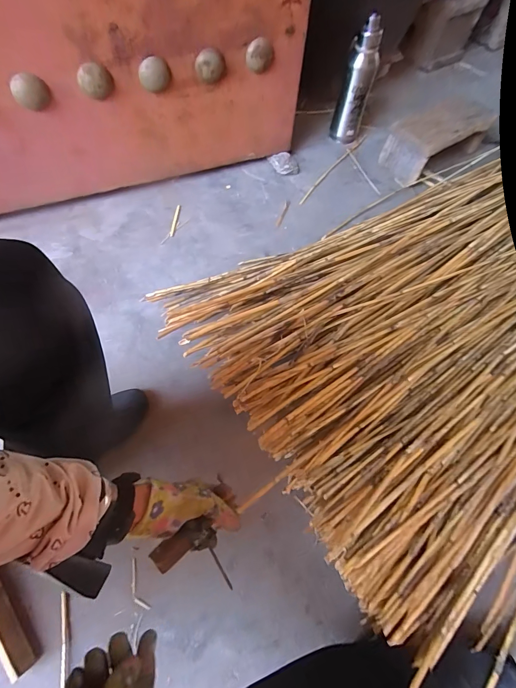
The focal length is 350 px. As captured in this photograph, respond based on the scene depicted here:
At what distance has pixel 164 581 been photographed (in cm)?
55.6

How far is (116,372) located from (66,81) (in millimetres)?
578

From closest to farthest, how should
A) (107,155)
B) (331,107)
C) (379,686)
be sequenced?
(379,686), (107,155), (331,107)

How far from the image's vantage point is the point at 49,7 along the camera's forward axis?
58.9 centimetres

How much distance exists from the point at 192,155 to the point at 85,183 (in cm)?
27.0

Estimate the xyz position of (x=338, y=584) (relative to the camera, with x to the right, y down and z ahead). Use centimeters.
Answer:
(12.4, 37.1, 53.9)

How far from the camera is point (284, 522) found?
0.59 m

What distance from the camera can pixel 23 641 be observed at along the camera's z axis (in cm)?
50.1

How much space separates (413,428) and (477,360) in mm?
225

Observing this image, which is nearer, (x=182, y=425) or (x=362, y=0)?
(x=182, y=425)

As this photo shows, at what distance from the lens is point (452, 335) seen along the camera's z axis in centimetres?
67.9

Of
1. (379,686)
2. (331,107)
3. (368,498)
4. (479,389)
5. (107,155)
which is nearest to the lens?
(379,686)

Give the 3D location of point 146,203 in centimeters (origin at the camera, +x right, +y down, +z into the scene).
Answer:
(-29.7, -37.3, 92.8)

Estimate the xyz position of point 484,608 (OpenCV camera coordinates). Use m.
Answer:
(0.338, 0.395, 0.520)

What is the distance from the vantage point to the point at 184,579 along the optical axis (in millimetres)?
559

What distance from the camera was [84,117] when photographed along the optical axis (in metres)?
0.73

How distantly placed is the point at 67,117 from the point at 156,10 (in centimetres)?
26.6

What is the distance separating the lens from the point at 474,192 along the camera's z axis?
87.0cm

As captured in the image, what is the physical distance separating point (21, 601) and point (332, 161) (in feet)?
3.94

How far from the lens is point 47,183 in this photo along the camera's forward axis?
803 millimetres

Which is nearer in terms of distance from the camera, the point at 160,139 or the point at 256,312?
the point at 256,312

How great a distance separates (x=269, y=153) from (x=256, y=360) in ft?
2.24
